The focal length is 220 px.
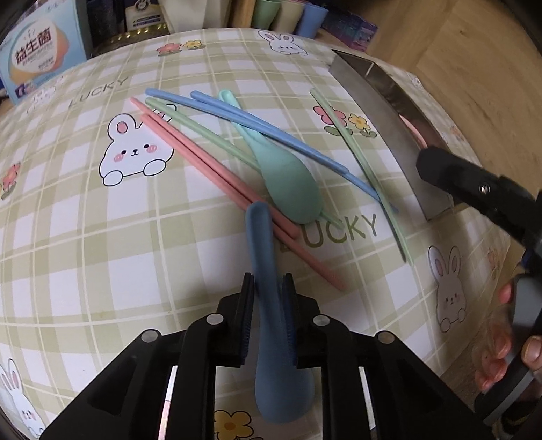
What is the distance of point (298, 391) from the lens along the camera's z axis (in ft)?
0.28

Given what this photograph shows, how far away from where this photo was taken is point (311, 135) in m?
0.19

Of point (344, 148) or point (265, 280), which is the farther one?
point (344, 148)

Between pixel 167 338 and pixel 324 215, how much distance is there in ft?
0.43

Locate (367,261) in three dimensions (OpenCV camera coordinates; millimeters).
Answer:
(75, 32, 152)

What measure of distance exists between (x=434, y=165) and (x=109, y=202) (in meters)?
0.20

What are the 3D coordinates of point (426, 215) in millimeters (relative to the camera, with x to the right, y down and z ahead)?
(167, -6, 186)

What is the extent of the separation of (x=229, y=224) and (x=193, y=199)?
1.23 inches

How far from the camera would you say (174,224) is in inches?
5.23

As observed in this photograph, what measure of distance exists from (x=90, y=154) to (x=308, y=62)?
33.0cm

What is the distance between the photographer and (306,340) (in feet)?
0.22

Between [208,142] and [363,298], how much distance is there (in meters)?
0.17

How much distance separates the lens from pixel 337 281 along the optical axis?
5.50 inches

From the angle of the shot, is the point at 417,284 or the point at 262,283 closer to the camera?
the point at 262,283

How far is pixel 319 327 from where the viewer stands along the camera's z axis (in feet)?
0.23

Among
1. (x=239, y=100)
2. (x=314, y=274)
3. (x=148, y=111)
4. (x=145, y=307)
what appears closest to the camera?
(x=145, y=307)

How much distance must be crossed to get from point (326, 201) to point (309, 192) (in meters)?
0.02

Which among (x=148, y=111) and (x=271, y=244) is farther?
(x=148, y=111)

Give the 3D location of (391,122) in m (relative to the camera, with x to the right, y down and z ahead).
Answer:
(0.138, -0.112, 0.199)

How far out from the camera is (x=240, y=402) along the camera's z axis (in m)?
0.10

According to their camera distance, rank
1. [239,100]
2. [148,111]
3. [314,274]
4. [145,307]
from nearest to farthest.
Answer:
[145,307]
[314,274]
[148,111]
[239,100]

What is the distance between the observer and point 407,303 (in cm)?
14.5

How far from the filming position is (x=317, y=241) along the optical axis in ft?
0.49
